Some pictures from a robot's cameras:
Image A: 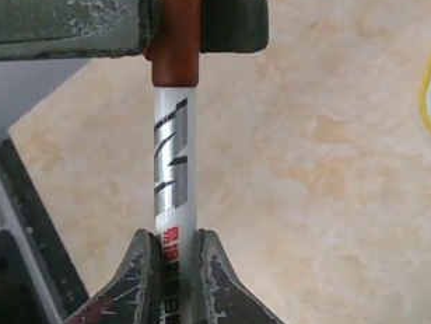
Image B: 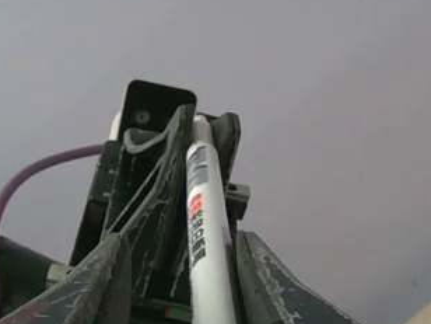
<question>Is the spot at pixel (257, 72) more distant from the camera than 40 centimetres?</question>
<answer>yes</answer>
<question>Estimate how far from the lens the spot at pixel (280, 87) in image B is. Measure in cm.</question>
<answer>The spot at pixel (280, 87) in image B appears at a camera distance of 68.9 centimetres.</answer>
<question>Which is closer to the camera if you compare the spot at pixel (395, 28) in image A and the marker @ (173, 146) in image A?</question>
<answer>Comparing the spot at pixel (395, 28) in image A with the marker @ (173, 146) in image A, the nearer to the camera is the marker @ (173, 146) in image A.</answer>
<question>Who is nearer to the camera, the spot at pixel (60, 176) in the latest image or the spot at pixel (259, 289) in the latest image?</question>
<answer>Between the spot at pixel (259, 289) in the latest image and the spot at pixel (60, 176) in the latest image, the nearer to the camera turns out to be the spot at pixel (259, 289) in the latest image.</answer>
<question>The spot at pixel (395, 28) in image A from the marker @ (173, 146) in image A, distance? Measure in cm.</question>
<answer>The spot at pixel (395, 28) in image A and the marker @ (173, 146) in image A are 44.9 centimetres apart.</answer>
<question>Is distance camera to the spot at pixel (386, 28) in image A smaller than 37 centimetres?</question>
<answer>no</answer>
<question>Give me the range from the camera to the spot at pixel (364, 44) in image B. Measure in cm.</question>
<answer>The camera's distance to the spot at pixel (364, 44) in image B comes out to 68.6 centimetres.</answer>
